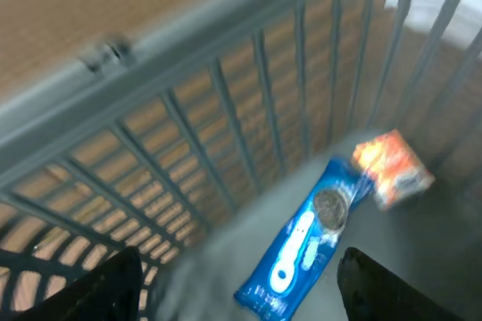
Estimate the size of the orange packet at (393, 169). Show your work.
True span ≈ 7.6 cm
Opposite edges: (375, 138), (408, 195)
Apparent span = √((408 - 375)² + (195 - 138)²) = 66 px
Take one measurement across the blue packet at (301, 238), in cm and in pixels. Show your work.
True span ≈ 5.8 cm
Opposite edges: (284, 226), (330, 259)
Apparent span = √((330 - 284)² + (259 - 226)²) = 57 px
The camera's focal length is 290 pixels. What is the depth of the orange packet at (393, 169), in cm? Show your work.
Depth = focal length · true span / apparent span = 290 · 7.6 / 66 = 33.4 cm
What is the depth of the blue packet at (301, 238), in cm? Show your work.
Depth = focal length · true span / apparent span = 290 · 5.8 / 57 = 29.5 cm
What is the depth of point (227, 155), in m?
0.263
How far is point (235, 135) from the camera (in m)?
0.249
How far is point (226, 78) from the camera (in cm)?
20.1
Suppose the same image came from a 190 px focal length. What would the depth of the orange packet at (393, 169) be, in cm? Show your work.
Depth = focal length · true span / apparent span = 190 · 7.6 / 66 = 21.9 cm
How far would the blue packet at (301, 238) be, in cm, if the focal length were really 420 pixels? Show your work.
Depth = focal length · true span / apparent span = 420 · 5.8 / 57 = 42.7 cm
